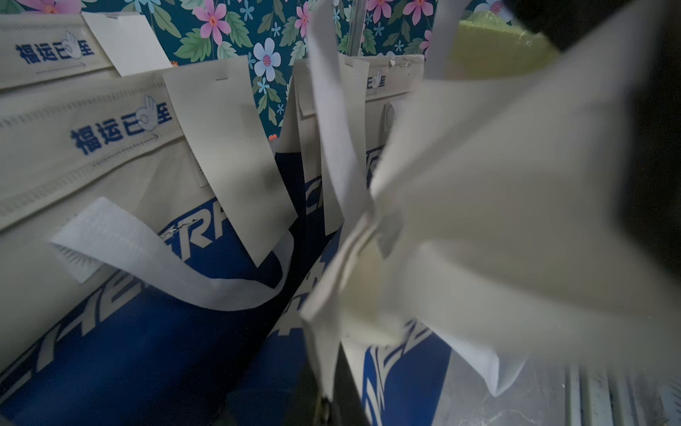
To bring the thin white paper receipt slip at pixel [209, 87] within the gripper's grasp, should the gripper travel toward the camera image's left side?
yes
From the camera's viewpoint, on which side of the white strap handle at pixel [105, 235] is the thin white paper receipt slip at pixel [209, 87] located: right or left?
right
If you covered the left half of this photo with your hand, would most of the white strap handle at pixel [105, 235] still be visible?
no
